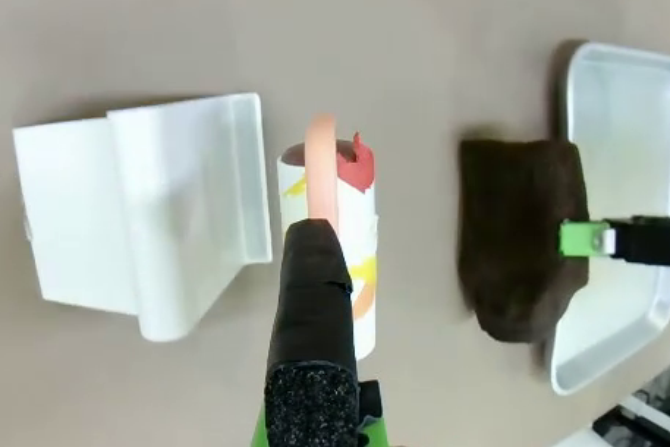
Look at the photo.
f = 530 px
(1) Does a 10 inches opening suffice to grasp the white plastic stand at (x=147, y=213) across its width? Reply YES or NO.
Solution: YES.
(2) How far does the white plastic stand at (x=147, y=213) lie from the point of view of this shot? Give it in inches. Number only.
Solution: 9.1
